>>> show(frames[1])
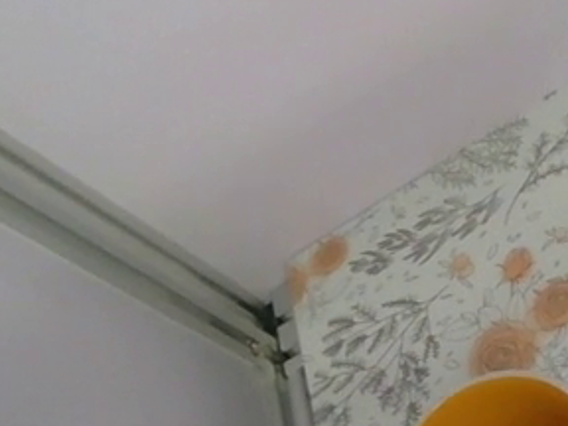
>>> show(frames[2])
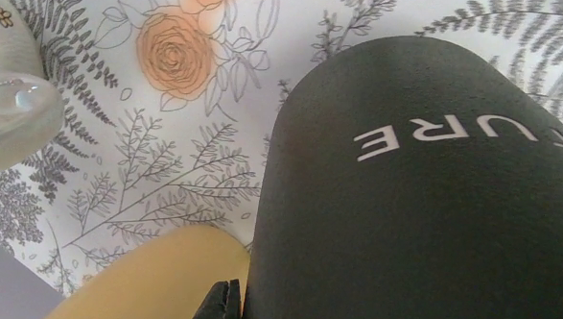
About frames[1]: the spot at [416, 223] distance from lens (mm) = 530
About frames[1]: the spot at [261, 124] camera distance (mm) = 509
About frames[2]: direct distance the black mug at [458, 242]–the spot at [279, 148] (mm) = 61
